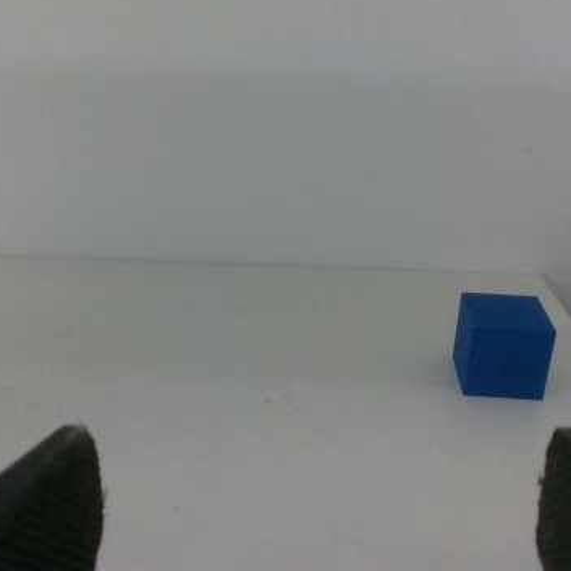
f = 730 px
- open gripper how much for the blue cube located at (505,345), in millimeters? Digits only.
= 61
